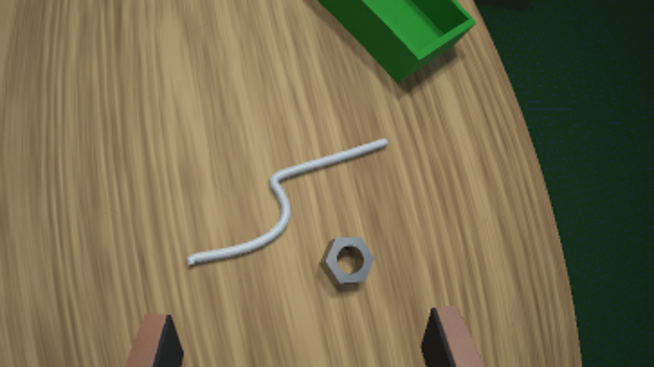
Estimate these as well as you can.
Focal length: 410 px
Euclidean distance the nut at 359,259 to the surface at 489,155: 14 cm
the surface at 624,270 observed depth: 159 cm
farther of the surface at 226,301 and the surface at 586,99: The surface at 586,99
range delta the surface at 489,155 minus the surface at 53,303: 11 cm
